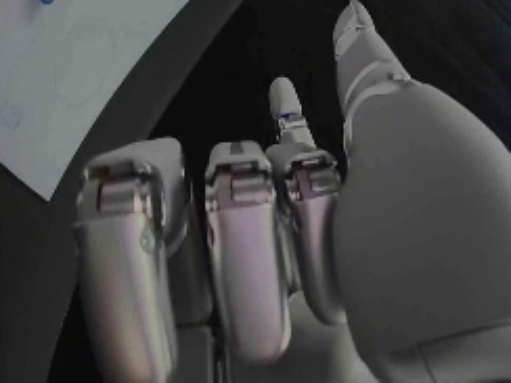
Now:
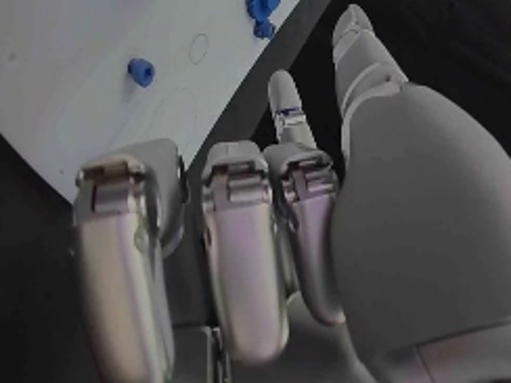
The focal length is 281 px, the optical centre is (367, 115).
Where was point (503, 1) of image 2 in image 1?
out of view
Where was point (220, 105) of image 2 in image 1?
[143, 44]
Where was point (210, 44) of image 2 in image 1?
out of view
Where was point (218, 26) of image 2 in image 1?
out of view
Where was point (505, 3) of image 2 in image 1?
out of view
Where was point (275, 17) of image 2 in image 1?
out of view
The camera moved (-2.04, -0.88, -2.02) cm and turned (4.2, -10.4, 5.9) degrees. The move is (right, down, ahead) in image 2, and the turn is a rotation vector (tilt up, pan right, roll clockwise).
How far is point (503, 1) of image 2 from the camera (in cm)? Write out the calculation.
In image 1: out of view, so can't triangulate
Depth by eye: about 135.4 cm
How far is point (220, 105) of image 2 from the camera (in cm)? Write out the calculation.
In image 1: (143, 44)
Lens distortion: too large to triangulate
Depth by eye: about 27.0 cm
